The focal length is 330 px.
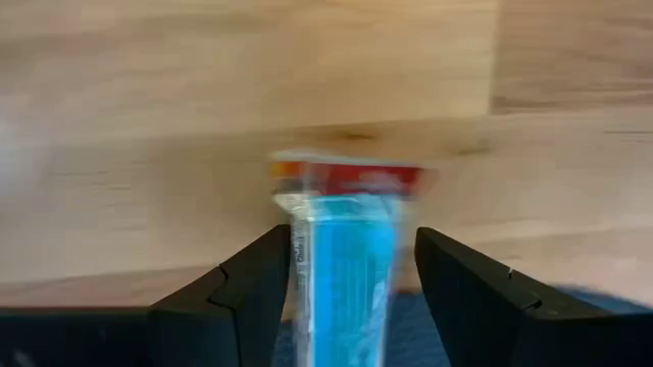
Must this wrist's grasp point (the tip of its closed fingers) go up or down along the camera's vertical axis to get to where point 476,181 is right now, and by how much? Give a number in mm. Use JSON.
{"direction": "up", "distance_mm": 20}

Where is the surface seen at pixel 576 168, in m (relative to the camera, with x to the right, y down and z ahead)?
(0.082, -0.006, 0.107)

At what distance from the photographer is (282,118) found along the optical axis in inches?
3.81

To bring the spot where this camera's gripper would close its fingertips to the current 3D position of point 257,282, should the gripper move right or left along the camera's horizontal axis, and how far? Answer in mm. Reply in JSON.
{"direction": "left", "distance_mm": 25}

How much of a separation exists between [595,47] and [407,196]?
2.71 inches

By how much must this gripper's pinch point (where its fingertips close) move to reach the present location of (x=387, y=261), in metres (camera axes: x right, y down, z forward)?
(0.006, 0.002, -0.016)

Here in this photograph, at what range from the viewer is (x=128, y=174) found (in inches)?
3.92

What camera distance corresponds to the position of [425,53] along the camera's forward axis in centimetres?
9.3

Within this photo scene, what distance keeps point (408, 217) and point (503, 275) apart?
0.04m

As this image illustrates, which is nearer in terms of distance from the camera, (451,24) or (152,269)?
(451,24)

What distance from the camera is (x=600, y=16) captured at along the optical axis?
0.09 m

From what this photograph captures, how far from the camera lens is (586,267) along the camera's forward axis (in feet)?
0.40

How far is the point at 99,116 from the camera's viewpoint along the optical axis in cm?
9.3

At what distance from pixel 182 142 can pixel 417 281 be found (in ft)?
0.30

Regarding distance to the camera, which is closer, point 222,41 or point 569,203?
point 222,41

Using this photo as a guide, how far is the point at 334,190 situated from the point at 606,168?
0.301ft

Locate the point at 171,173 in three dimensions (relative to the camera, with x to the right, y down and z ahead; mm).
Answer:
(-48, -4, 100)

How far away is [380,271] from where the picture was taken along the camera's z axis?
0.09 metres

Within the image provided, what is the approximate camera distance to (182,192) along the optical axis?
102mm

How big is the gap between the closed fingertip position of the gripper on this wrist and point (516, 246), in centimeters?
5.7

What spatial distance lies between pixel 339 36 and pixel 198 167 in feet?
0.18

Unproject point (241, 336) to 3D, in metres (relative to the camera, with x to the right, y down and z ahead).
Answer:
(-0.016, 0.028, 0.062)

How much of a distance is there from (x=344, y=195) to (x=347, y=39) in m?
0.04

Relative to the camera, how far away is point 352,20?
8.9cm
